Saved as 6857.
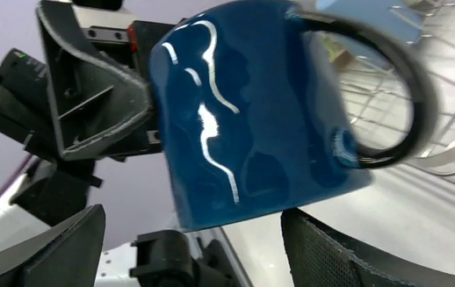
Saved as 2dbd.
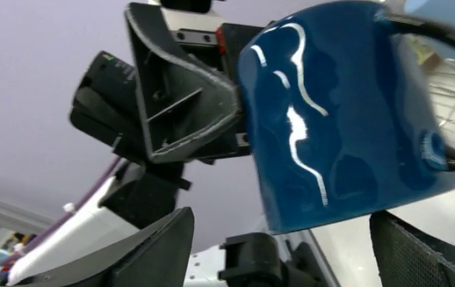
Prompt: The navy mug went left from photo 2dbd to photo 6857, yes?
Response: yes

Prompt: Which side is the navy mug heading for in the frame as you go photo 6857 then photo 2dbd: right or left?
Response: right

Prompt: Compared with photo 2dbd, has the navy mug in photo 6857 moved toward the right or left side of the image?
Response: left

